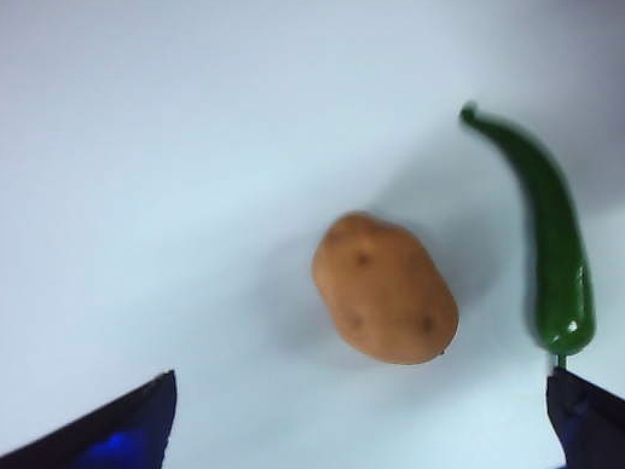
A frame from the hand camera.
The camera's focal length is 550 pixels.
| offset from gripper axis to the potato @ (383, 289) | right 1.0 cm, down 2.8 cm |
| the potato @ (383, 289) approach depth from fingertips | 13.6 cm |
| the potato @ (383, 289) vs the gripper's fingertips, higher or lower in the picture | higher |
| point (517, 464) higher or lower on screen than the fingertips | lower |
